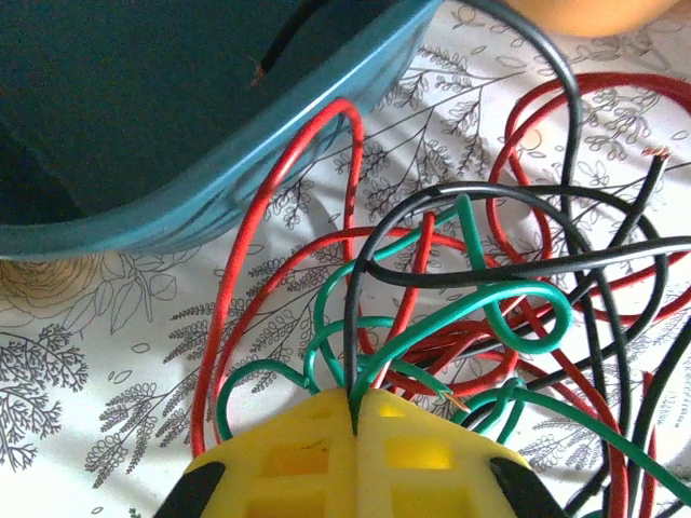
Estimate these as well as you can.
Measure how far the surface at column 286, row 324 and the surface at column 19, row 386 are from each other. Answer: about 8.5 cm
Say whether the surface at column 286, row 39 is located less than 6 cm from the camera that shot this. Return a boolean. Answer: false
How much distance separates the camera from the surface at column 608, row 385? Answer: about 13.9 cm
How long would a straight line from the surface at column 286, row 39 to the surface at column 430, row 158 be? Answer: about 6.6 cm
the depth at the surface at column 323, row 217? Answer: about 14.4 cm
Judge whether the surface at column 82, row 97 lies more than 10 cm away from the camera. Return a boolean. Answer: true
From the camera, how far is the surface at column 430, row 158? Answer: about 15.0 cm
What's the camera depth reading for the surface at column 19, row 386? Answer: about 13.0 cm
